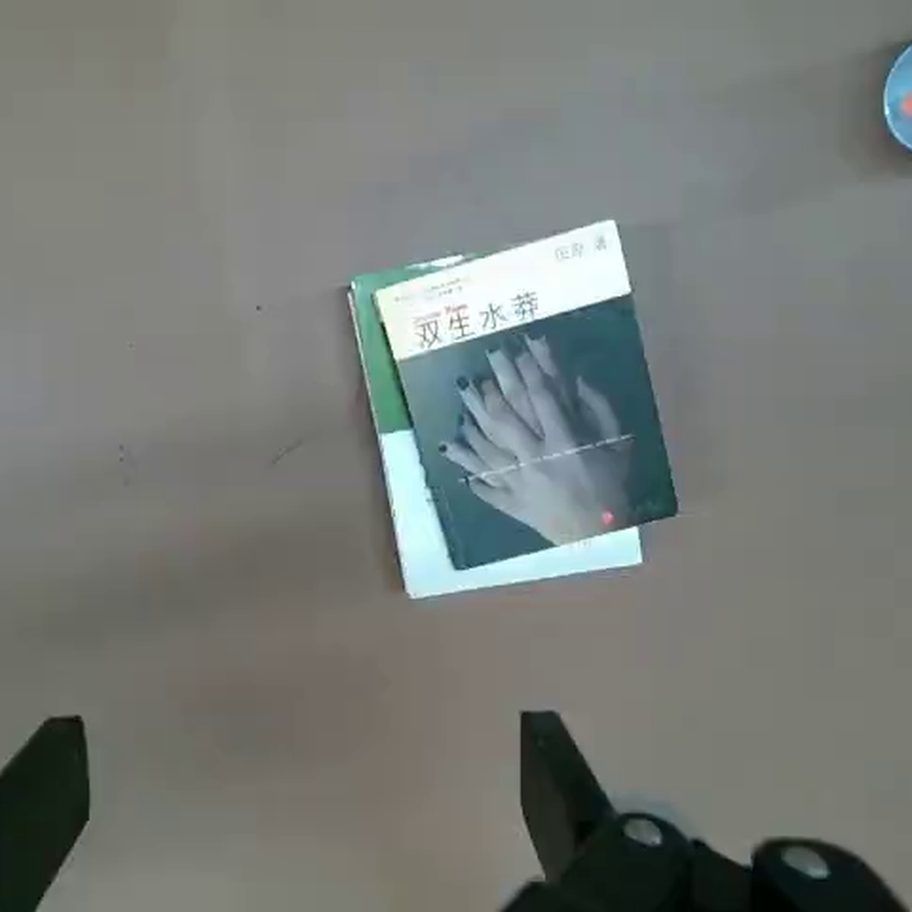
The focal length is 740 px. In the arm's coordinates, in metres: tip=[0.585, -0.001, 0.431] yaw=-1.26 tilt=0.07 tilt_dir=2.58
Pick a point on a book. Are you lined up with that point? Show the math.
Book: pixel (513, 342)
Spot straight below the gripper: (369, 442)
Gap right in the picture ~ 0.100 m
Gap up in the picture ~ 0.076 m
Picture right, in the arm's axes = (cos(yaw), sin(yaw)) = (cos(-1.26), sin(-1.26)) = (0.306, -0.952)
Picture up, in the arm's axes = (-sin(yaw), cos(yaw)) = (0.952, 0.306)
Move = gap right * picture right + gap up * picture up = 0.100 * (0.306, -0.952) + 0.076 * (0.952, 0.306) = (0.103, -0.072) m
Goal = tip + move = (0.585, -0.001) + (0.103, -0.072) = (0.688, -0.073) m
Distance to move = sqrt(0.103**2 + (-0.072)**2) = 0.126 m
Lined up (within 0.02 m)? 0.126 >= 0.02, so no
